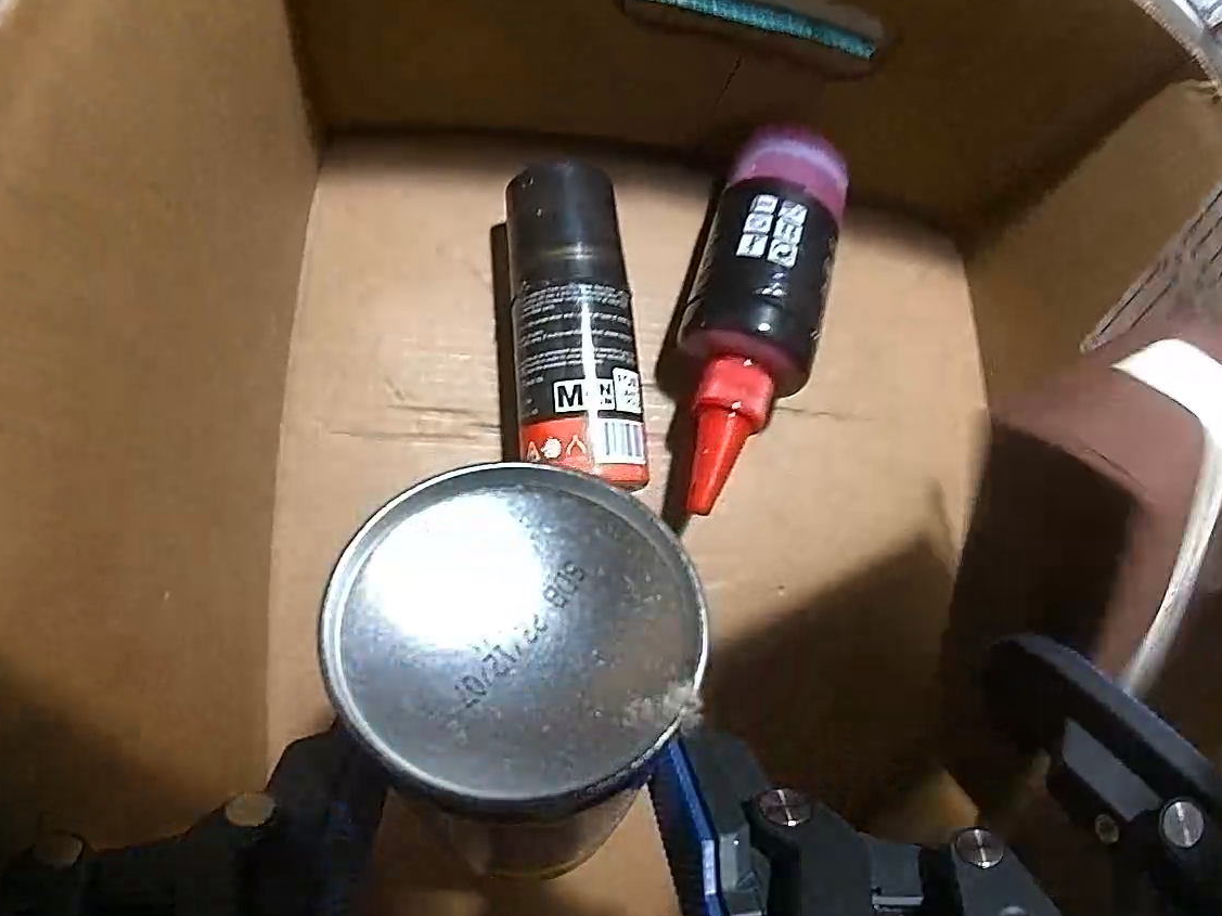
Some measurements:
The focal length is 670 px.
Which side, right or left, should the arm veer to avoid clipping the cardboard box located at (x=87, y=326)?
Answer: right
Dragging the cardboard box located at (x=87, y=326) to the right in the image: toward the centre or away from the centre?
Answer: toward the centre
With pixel rows counted downward from the top edge, which has the smaller row number, the black spray can located at (x=574, y=326) or the blue can located at (x=512, y=644)?
Answer: the black spray can
Pushing the black-labelled bottle located at (x=762, y=285) in a straight line until it touches the blue can located at (x=512, y=644): which way does the black-labelled bottle located at (x=762, y=285) travel in the camera's view, left or right?
Answer: left
If a tape measure were stretched from the black-labelled bottle located at (x=762, y=285) to the black spray can located at (x=574, y=326), which way would it unroll in the image, right or left?
Answer: left
Suppose a cable pulls the blue can located at (x=512, y=644) and the black-labelled bottle located at (x=762, y=285) toward the lens at the same speed. Does the black-labelled bottle located at (x=762, y=285) arrive first?
Answer: no
